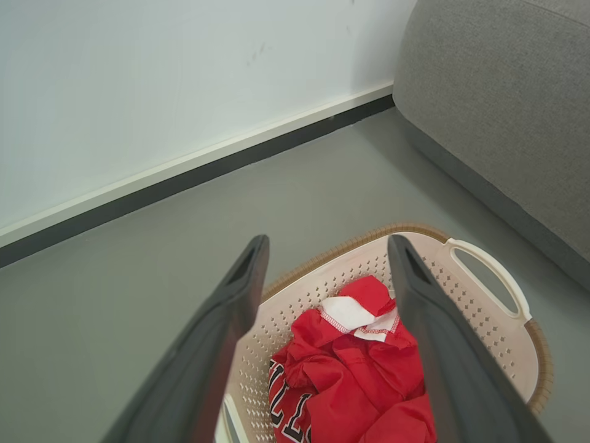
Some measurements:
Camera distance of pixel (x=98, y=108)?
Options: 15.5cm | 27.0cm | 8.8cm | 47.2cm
47.2cm
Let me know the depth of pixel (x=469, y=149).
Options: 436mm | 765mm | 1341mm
436mm
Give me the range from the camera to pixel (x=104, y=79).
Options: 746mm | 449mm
449mm
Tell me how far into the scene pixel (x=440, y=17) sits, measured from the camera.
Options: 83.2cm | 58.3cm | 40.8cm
40.8cm
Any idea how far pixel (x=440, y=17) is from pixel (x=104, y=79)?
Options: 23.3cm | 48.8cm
48.8cm
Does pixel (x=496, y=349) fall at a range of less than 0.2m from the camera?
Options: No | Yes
No
